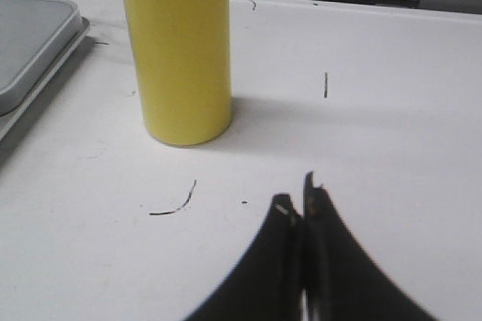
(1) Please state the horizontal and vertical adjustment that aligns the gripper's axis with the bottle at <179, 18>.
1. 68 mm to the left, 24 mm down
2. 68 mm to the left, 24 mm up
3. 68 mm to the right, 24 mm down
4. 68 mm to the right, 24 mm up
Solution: 2
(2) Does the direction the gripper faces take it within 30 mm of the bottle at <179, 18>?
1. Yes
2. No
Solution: 2
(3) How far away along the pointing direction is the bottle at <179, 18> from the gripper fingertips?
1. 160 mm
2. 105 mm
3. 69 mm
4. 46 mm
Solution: 1
